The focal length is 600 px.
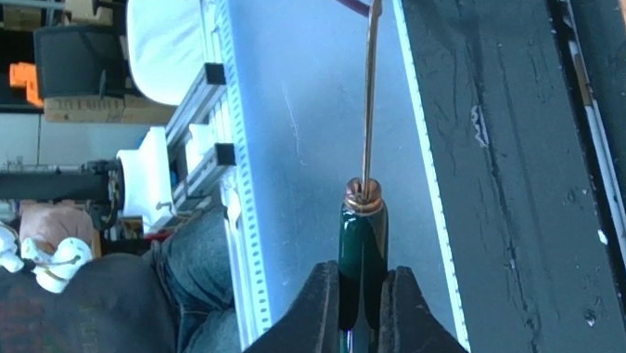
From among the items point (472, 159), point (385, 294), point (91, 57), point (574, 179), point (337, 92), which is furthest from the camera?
point (91, 57)

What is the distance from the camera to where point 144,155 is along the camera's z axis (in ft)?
3.398

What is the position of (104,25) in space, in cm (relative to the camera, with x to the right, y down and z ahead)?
(-118.1, -85.7, 355.1)

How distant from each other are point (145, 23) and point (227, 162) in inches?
27.49

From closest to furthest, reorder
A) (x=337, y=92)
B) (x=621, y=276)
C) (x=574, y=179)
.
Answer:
(x=621, y=276) → (x=574, y=179) → (x=337, y=92)

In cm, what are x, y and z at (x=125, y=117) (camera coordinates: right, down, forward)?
(-107.1, -33.5, 356.3)

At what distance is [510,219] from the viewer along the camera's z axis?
34.2 cm

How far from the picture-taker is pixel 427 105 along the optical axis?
41.0 cm

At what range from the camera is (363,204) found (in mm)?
121

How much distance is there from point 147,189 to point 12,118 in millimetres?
3128

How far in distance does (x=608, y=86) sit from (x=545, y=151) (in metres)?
0.047

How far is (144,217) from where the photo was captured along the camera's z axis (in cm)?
102.2

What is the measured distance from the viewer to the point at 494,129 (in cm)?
35.4

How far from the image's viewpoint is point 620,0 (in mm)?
280

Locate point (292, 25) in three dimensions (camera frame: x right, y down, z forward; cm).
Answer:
(-1.9, -15.0, 61.1)

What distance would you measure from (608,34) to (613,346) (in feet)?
0.508

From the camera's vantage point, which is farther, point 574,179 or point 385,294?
point 574,179

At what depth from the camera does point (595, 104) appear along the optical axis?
0.301 m

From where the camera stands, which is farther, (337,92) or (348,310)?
(337,92)

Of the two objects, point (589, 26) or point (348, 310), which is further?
point (589, 26)

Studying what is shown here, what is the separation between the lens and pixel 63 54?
3.484 metres

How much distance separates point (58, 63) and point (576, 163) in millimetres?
3588

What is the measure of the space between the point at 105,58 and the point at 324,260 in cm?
329.1
